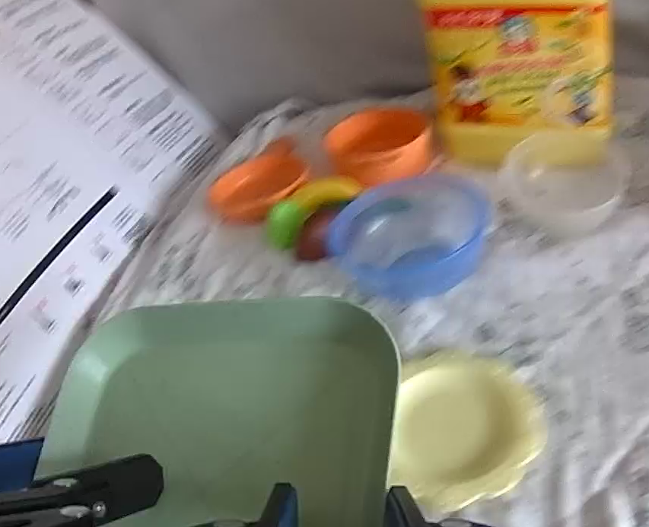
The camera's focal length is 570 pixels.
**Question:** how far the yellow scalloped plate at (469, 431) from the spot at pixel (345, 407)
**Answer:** ~144 millimeters

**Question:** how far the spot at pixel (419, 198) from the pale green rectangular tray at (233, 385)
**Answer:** ~261 millimeters

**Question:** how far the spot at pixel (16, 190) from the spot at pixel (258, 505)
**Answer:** ~486 millimeters

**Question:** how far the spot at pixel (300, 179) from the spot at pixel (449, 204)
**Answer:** ~153 millimeters

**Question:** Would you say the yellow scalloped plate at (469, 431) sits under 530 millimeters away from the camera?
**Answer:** yes

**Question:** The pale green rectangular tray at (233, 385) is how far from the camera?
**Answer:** Roughly 188 millimeters from the viewpoint.

